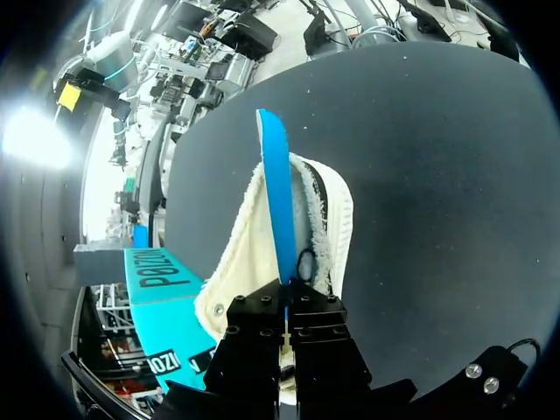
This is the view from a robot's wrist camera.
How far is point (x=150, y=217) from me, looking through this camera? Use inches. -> 39.9 in or so.
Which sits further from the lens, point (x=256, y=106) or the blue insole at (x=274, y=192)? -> I'd go with point (x=256, y=106).
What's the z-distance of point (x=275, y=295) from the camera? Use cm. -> It's about 9.3 cm away.
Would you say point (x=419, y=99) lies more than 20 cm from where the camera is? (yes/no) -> no
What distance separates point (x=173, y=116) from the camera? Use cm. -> Close to 97.0 cm.
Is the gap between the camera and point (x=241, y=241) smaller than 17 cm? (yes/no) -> yes
